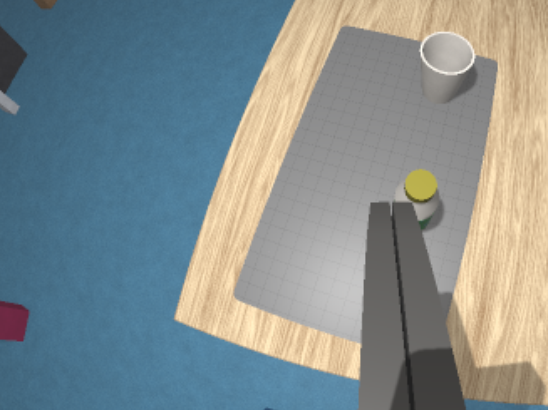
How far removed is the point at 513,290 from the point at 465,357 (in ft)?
0.328

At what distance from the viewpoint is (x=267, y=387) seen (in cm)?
112.5

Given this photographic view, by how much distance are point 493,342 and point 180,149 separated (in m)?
1.277

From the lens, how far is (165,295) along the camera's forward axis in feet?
4.243

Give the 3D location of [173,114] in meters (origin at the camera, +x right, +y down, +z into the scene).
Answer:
(-0.416, -0.348, 1.500)

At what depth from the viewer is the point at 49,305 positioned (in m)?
1.411

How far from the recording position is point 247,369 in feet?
3.796

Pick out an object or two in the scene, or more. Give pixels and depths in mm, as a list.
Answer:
- bottle [419,194]: 331 mm
- cup [444,59]: 452 mm

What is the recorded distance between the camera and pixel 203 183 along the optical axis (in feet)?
4.508

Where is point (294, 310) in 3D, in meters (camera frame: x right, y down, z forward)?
(0.020, 0.126, 0.453)

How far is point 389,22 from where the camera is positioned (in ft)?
1.759

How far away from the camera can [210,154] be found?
55.15 inches

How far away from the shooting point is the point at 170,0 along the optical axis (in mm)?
1741
